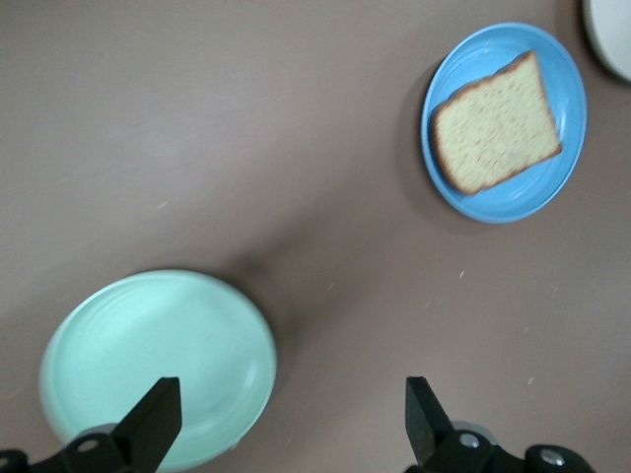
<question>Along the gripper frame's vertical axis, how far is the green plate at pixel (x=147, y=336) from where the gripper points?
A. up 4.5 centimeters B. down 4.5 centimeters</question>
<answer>B</answer>
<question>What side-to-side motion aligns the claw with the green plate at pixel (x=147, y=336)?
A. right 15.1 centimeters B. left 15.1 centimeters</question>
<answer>B</answer>
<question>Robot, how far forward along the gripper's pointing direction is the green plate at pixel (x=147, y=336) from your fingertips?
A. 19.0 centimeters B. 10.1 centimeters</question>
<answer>A</answer>
